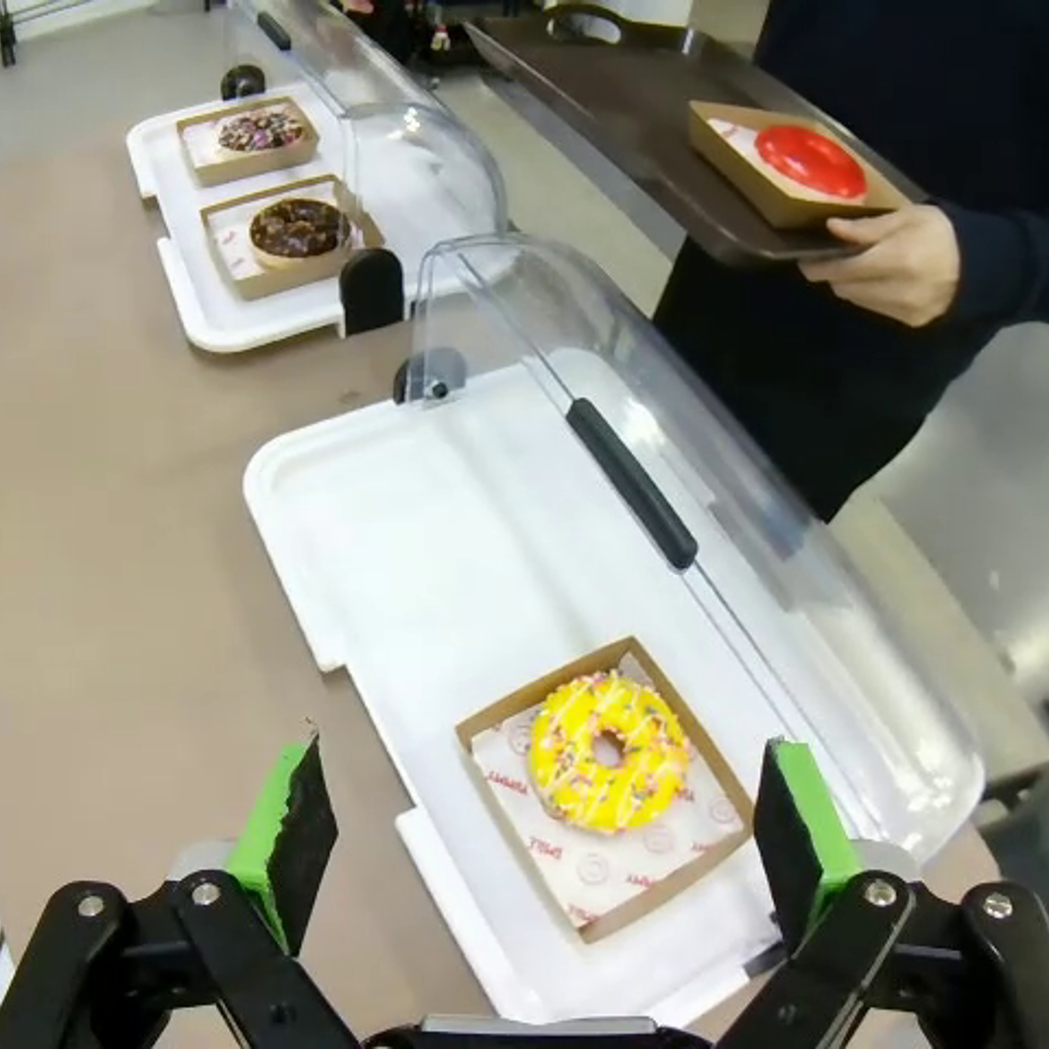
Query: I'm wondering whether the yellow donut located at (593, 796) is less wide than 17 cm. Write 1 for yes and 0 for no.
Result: 1
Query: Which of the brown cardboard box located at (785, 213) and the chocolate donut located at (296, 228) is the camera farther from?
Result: The chocolate donut.
